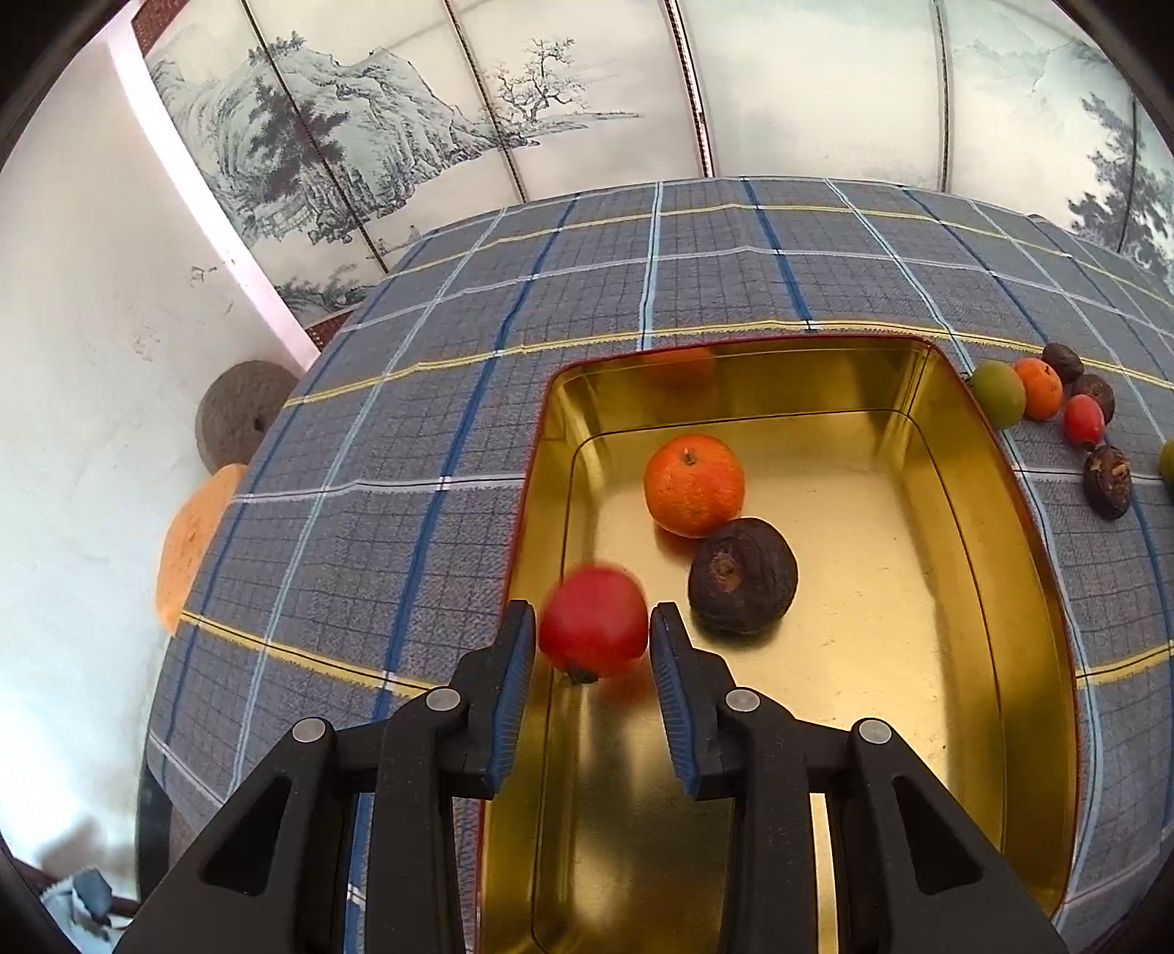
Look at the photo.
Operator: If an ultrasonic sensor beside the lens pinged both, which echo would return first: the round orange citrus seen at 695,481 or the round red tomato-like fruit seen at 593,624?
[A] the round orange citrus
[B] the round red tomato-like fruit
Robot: [B] the round red tomato-like fruit
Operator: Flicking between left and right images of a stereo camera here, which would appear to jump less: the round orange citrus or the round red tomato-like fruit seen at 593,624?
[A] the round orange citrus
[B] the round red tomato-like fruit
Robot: [A] the round orange citrus
